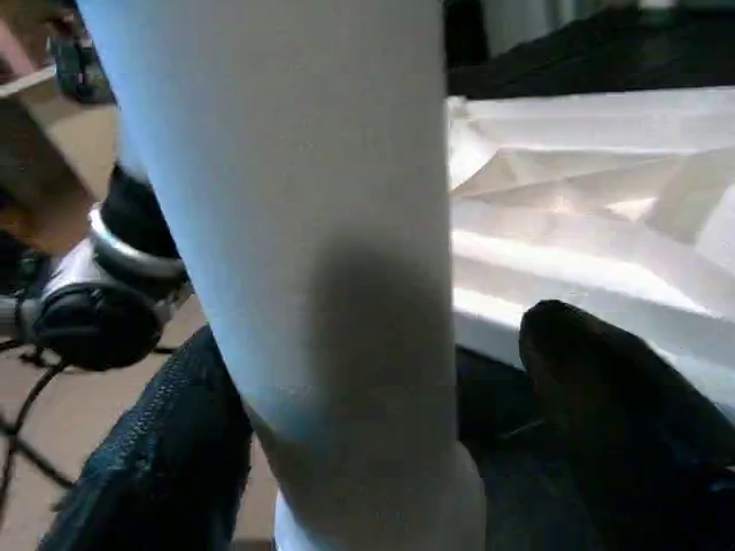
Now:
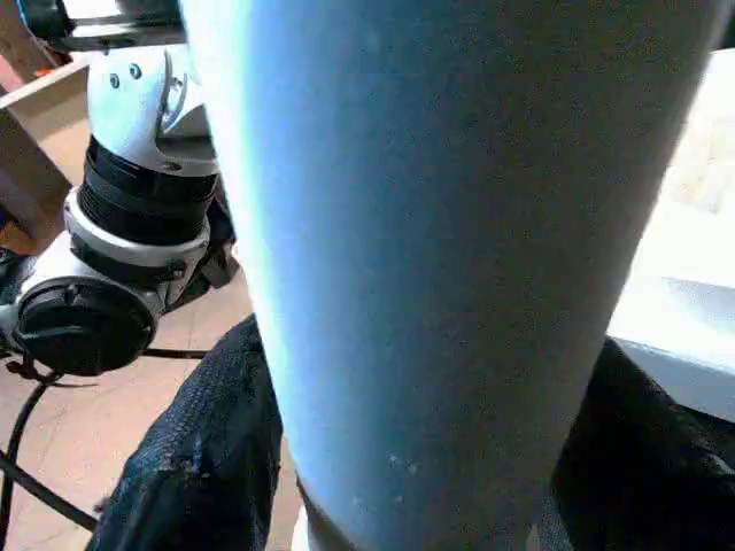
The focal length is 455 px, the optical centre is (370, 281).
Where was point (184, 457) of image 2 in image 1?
on the gripper
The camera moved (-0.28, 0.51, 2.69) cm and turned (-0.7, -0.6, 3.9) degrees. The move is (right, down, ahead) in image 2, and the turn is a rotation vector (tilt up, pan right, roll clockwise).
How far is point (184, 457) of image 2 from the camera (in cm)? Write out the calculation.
Same point in image 1: it moves with the camera, so can't triangulate
Estimated depth ≈ 6.0 cm
